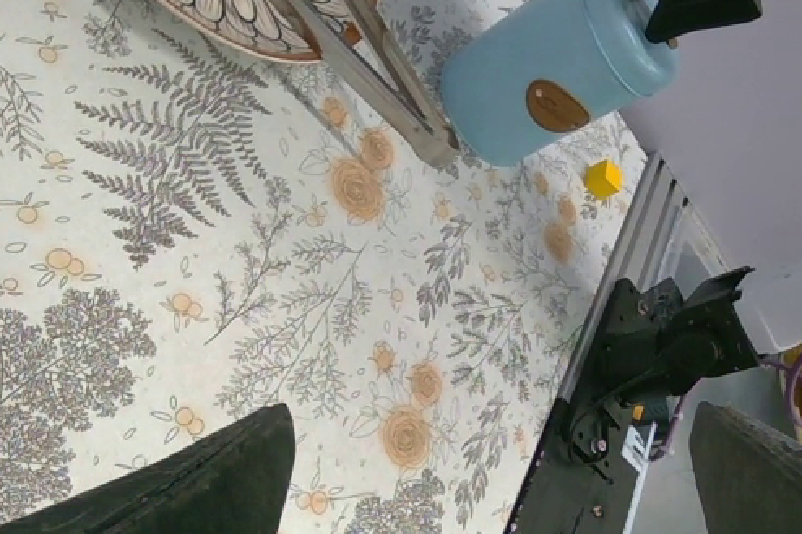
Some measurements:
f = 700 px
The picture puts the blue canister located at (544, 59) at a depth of 50 centimeters.
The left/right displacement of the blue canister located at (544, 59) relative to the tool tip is 3 centimeters to the right.
